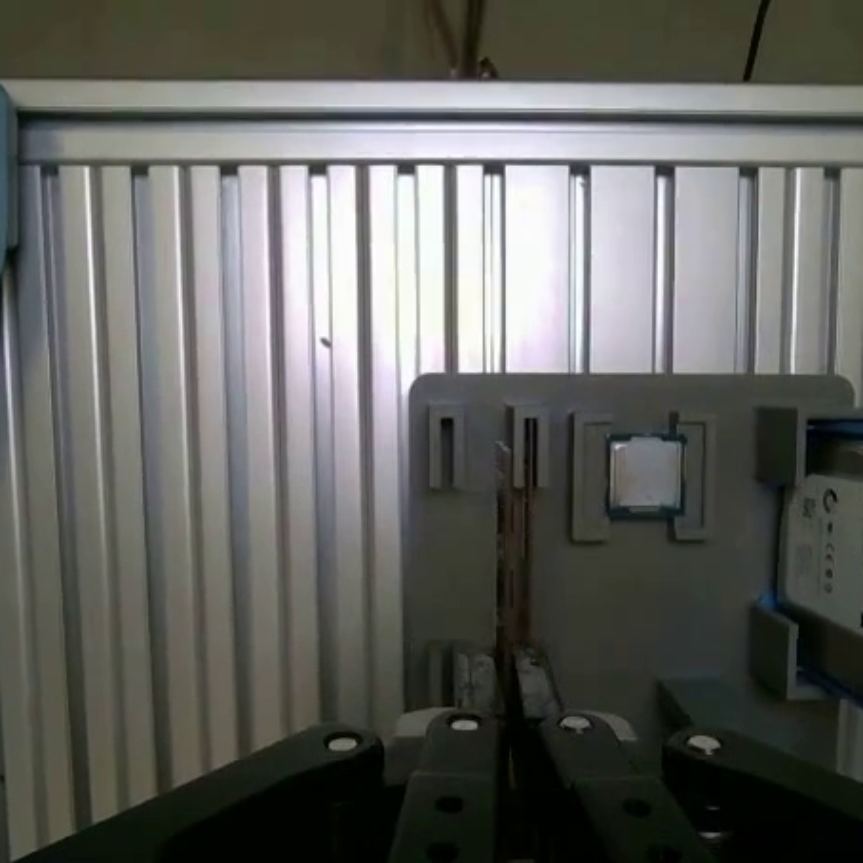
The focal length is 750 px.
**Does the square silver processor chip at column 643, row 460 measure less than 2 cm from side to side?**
no

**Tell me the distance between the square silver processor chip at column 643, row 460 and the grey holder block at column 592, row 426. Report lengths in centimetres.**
2.7 cm

